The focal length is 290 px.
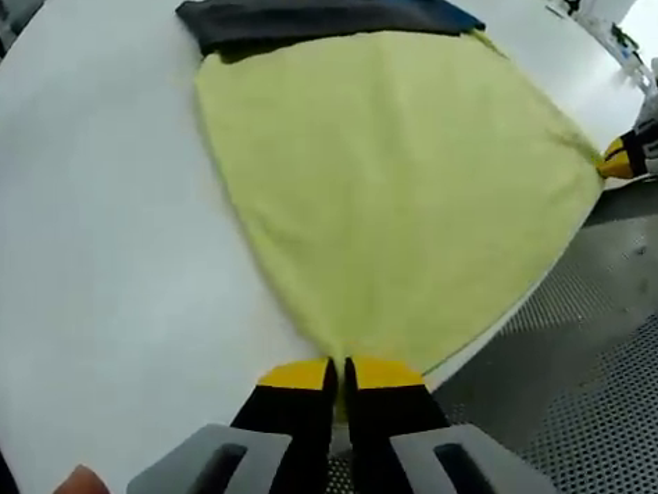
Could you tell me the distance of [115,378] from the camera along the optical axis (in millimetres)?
107

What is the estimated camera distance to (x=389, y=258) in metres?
0.152

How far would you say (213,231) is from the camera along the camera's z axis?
5.60 inches

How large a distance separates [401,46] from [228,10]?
17.2 cm

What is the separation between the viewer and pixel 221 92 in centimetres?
17.4

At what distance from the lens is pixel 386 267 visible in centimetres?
15.0

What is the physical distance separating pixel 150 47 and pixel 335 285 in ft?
0.890

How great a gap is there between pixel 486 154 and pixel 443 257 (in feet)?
0.325

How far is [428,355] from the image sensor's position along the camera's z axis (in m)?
0.131

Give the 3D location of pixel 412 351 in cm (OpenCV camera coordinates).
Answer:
(4.0, 5.1, 13.2)

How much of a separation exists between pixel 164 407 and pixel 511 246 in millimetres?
217

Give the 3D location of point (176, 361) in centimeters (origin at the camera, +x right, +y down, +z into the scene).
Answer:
(-7.1, 5.4, 11.7)

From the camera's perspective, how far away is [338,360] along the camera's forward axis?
127 millimetres

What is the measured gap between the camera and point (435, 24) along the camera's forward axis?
0.259 m

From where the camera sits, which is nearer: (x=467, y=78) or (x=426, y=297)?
(x=426, y=297)

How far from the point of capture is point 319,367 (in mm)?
104

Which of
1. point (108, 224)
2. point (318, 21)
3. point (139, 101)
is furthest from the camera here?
point (318, 21)

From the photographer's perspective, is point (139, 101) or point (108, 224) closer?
point (108, 224)

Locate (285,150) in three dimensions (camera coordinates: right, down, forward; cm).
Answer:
(-2.6, -5.6, 16.4)

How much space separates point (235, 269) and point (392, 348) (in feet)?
0.273

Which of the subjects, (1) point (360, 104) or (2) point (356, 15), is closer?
(1) point (360, 104)

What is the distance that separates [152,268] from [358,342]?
108mm

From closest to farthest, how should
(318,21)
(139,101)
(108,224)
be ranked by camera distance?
(108,224), (139,101), (318,21)
